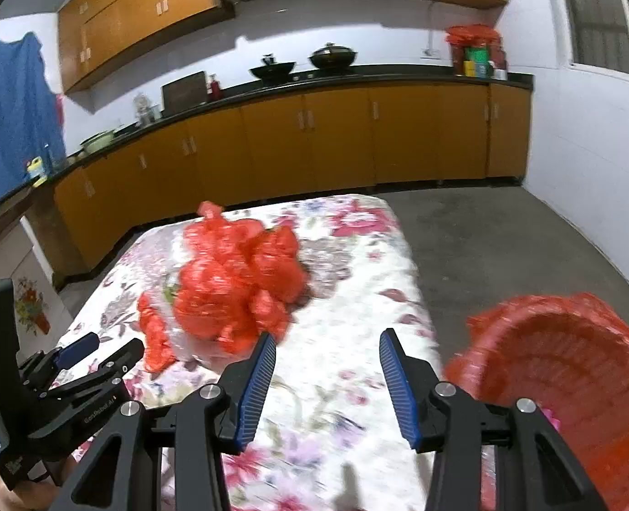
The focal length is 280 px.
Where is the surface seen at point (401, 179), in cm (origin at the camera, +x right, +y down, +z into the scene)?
(55.1, -49.2, 169.5)

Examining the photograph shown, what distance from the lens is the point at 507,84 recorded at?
4.081ft

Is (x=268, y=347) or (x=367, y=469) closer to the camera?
(x=268, y=347)

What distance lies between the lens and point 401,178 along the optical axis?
1.695 m

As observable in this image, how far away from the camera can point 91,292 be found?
137.0 centimetres

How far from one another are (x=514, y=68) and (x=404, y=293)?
2.195 meters

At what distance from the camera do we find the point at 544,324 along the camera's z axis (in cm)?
23.8

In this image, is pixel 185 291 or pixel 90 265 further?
pixel 90 265

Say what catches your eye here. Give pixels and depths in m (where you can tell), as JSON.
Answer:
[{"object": "bag", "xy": [238, 285], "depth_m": 0.271}, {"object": "red basket", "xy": [570, 399]}]

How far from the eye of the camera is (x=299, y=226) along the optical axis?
475mm

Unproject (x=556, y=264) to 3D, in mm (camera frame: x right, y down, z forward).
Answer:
(1124, 28, 947)

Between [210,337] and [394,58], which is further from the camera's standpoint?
[394,58]

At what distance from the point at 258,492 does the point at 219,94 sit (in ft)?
7.581

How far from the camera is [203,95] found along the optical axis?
183.1 cm

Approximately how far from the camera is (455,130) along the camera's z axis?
1477mm

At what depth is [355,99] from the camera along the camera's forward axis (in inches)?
56.33

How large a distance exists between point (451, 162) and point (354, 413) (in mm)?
1800

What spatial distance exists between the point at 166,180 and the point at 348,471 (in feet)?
6.541
